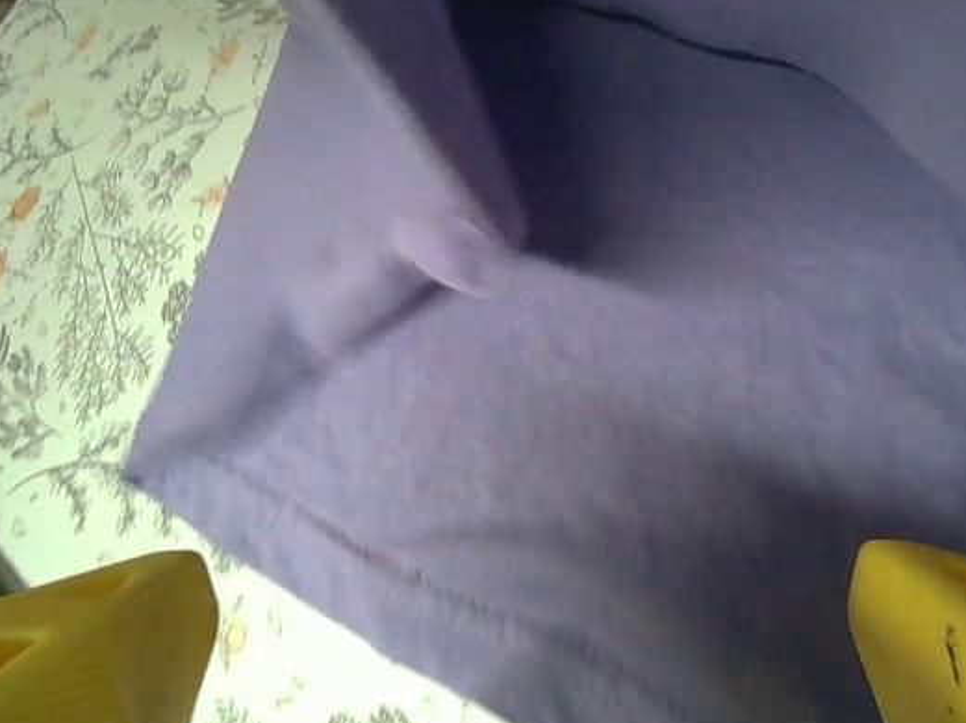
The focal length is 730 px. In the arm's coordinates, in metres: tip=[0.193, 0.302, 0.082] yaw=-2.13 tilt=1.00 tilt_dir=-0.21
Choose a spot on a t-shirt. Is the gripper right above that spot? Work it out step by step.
T-shirt: pixel (668, 419)
Where the gripper would land: (685, 613)
Error right in the picture ≈ 0.001 m
Error up in the picture ≈ 0.040 m
Picture right, in the arm's axes = (cos(yaw), sin(yaw)) = (cos(-2.13), sin(-2.13)) = (-0.531, -0.848)
Picture up, in the arm's axes = (-sin(yaw), cos(yaw)) = (0.848, -0.531)
Move = error right · picture right + error up · picture up = 0.001 · (-0.531, -0.848) + 0.040 · (0.848, -0.531) = (0.033, -0.022) m
New position = tip + move = (0.193, 0.302) + (0.033, -0.022) = (0.226, 0.280) m
Length of the move = √(0.033² + (-0.022)²) = 0.040 m
Lined up (within 0.02 m)? 0.040 ≥ 0.02, so no
